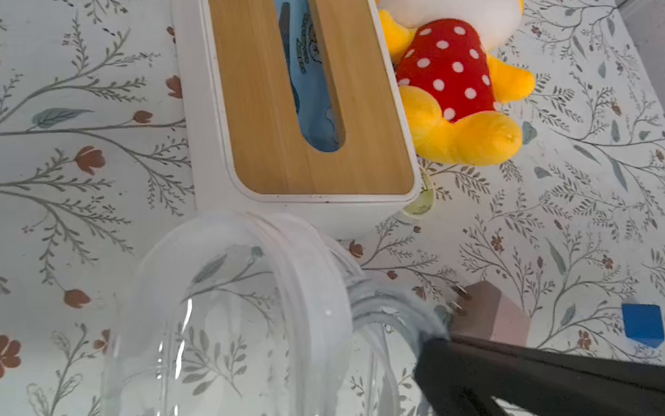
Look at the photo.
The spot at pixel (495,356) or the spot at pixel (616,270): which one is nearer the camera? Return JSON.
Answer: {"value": "spot at pixel (495,356)"}
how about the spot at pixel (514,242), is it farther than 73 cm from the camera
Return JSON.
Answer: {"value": false}
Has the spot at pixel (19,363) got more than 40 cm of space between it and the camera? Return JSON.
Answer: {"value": false}
